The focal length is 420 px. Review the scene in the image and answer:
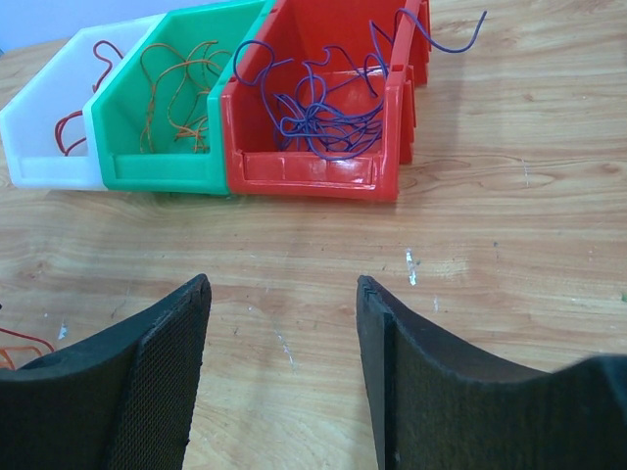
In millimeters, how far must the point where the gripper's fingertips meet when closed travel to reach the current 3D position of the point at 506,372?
91

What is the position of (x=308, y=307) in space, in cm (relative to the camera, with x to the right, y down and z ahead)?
(-0.4, 4.5, 26.1)

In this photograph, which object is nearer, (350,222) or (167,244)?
(350,222)

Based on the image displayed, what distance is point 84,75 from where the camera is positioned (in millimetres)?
436

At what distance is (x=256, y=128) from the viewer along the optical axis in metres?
0.31

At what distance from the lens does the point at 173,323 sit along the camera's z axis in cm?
10.3

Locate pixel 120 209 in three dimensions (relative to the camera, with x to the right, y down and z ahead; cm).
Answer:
(-17.3, -2.3, 37.0)

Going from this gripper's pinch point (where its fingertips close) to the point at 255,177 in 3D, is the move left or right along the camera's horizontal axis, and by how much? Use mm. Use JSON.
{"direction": "left", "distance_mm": 30}

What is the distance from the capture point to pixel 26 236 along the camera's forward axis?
0.39 metres

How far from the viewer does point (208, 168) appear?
300 millimetres

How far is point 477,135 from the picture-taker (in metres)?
0.31

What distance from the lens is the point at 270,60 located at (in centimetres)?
31.6

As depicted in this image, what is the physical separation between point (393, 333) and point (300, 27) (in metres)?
0.33

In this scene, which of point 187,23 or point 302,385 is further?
point 187,23

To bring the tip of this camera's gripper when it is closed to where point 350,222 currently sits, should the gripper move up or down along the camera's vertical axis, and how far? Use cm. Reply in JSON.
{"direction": "up", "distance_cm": 2.7}

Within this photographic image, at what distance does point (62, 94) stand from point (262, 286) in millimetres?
313

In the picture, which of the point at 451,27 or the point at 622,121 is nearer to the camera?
the point at 622,121

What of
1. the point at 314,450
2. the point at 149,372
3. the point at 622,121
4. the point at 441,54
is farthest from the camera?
the point at 441,54

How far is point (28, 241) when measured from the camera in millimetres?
378

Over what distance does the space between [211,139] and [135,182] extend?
8.2cm

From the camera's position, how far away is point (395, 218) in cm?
28.2

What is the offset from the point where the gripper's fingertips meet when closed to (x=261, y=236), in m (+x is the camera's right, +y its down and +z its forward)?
(-0.028, -0.018, 0.157)

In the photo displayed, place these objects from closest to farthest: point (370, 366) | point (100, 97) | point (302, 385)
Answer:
point (370, 366)
point (302, 385)
point (100, 97)

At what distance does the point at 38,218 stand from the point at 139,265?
156 mm

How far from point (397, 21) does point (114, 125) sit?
0.763 feet

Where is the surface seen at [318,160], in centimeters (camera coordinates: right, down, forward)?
(0.3, -4.8, 27.0)

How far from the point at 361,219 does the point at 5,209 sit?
375 mm
